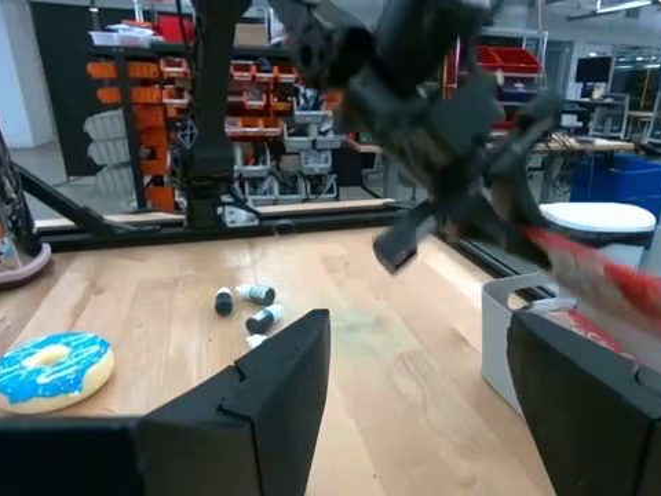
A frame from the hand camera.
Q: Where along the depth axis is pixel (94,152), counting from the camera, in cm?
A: 249.1 cm
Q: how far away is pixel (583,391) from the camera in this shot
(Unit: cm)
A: 7.0 cm
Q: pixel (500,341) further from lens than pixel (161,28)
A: no
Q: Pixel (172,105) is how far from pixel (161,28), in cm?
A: 38.8 cm
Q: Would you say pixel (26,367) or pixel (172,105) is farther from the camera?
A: pixel (172,105)
